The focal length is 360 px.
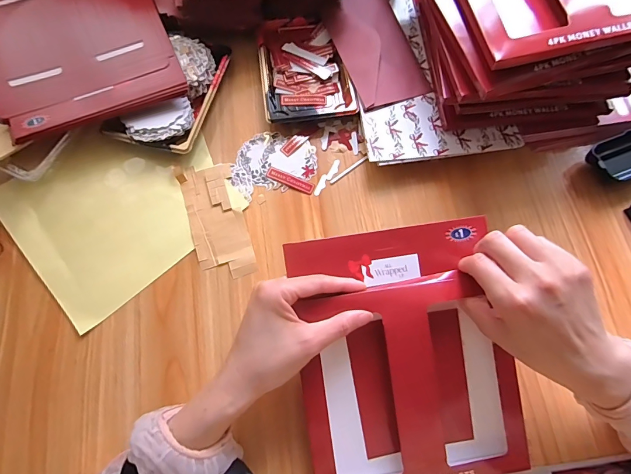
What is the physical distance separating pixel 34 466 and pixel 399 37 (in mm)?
616

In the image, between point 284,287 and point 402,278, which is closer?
point 284,287

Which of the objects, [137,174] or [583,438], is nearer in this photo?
[583,438]

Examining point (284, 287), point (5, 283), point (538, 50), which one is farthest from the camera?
point (5, 283)

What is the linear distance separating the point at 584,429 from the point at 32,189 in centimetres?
64.6

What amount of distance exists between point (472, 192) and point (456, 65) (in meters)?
0.139

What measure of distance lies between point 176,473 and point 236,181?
0.296 m

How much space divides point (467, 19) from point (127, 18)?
402 millimetres

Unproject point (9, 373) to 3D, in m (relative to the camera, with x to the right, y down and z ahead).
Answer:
(-0.309, 0.137, 0.364)

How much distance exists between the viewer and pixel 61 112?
415 millimetres

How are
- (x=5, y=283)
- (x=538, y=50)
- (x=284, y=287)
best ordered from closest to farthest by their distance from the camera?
(x=284, y=287) < (x=538, y=50) < (x=5, y=283)

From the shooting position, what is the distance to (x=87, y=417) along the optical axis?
0.349m

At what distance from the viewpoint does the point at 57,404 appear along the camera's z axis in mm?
351

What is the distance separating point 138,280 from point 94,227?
0.086 metres

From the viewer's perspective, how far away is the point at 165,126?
429mm

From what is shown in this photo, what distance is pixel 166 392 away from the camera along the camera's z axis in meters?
0.355

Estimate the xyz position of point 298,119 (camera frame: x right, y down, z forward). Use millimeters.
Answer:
(-22, -148, 464)

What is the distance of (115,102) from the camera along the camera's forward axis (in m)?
0.422

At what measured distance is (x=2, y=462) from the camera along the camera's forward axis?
33.6cm

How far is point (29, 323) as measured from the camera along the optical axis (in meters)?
0.382

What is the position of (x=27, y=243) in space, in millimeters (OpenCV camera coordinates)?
(-323, 8, 409)

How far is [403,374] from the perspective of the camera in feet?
1.012

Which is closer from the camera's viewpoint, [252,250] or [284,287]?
[284,287]
